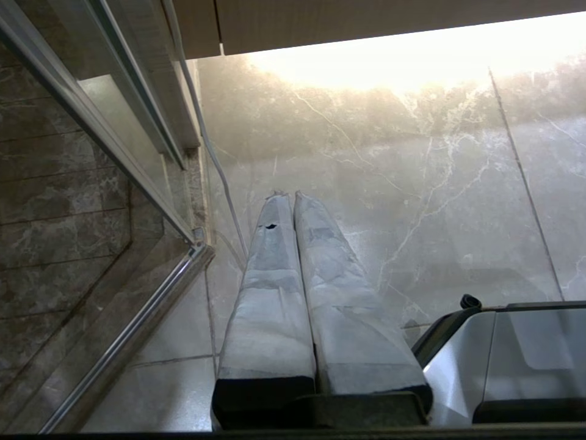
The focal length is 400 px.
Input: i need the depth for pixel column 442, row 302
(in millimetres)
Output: About 615 millimetres
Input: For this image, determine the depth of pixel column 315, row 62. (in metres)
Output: About 0.712 metres
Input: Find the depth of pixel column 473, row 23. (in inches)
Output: About 20.3 inches
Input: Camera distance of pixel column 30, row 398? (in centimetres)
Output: About 47.8 centimetres
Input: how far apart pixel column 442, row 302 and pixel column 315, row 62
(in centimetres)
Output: About 45.2 centimetres
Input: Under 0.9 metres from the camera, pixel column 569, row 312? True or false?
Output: True
